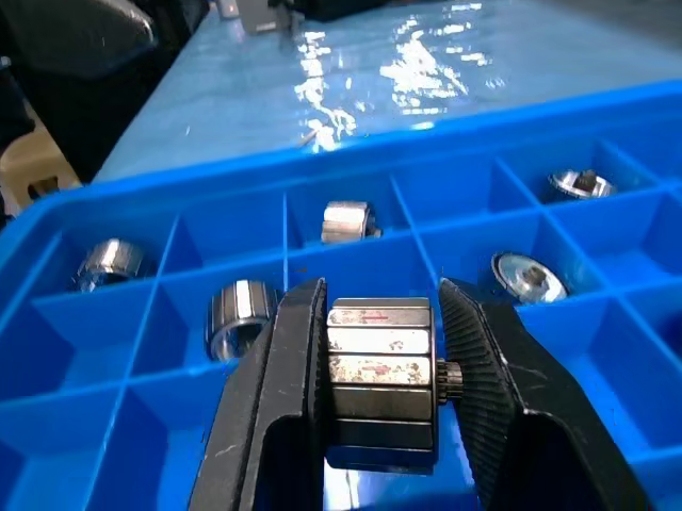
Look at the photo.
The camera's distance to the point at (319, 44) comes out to 55.5 cm.
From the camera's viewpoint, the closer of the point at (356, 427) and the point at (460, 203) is the point at (356, 427).
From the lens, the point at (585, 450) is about 5.6 cm away.
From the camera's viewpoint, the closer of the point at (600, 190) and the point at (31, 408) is the point at (31, 408).
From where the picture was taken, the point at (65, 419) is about 14.0 cm away.
